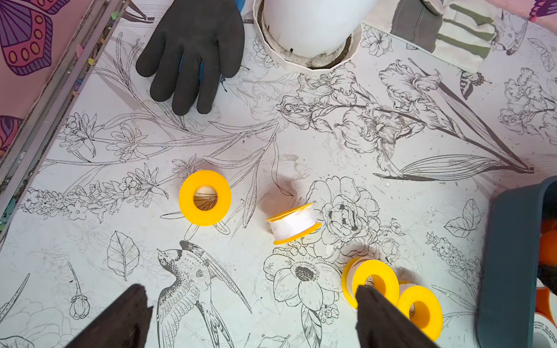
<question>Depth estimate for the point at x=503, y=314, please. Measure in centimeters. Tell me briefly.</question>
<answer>The camera is 32.5 centimetres from the point at x=503, y=314.</answer>
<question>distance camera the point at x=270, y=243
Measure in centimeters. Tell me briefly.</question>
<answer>Close to 30.8 centimetres.</answer>
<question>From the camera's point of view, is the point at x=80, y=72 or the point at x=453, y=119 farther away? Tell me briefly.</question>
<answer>The farther one is the point at x=453, y=119.</answer>
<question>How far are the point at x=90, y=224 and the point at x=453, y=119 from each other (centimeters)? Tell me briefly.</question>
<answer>roughly 51.8 centimetres</answer>
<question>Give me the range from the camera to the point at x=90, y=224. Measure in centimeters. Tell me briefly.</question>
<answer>Its depth is about 26.3 centimetres.</answer>
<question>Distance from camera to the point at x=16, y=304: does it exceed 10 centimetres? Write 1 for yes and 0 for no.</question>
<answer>1</answer>
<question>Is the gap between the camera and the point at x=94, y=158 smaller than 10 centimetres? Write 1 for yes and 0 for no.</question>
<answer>0</answer>
